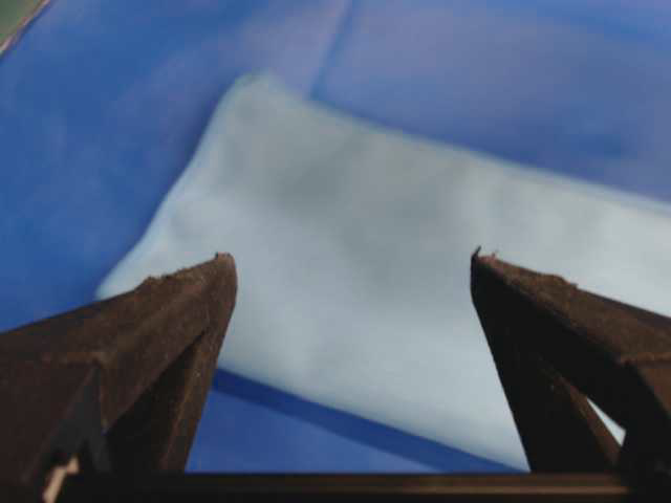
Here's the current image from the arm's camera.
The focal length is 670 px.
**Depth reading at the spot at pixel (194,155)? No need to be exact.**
327 mm

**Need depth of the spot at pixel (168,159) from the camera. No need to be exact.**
325 mm

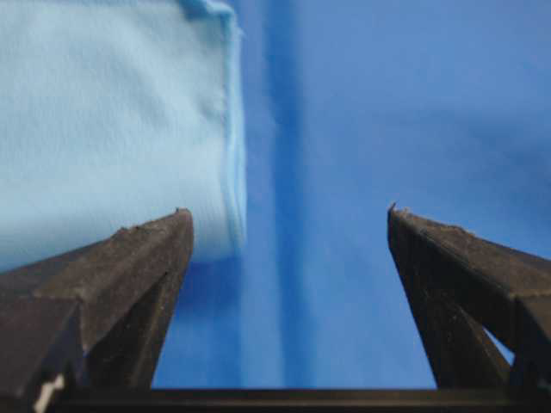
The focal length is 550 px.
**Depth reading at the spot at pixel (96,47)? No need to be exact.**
260 mm

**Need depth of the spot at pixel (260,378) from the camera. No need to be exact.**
237 mm

